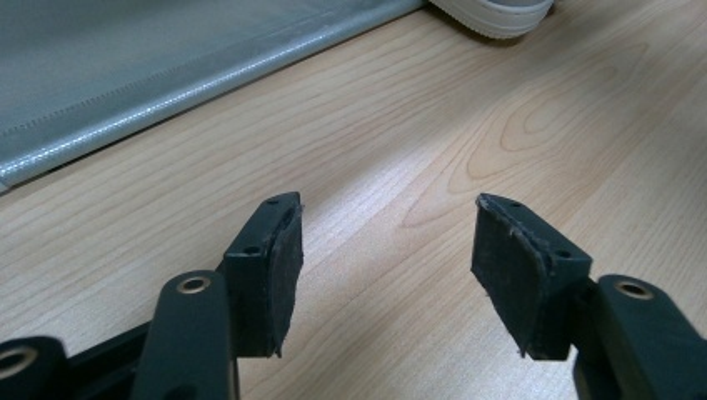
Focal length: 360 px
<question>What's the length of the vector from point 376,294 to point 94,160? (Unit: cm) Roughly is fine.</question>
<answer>13 cm</answer>
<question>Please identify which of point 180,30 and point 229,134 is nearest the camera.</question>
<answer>point 229,134</answer>
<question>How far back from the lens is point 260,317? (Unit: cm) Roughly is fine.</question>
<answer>7 cm</answer>
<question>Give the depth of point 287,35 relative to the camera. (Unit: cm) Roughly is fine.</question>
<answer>21 cm</answer>
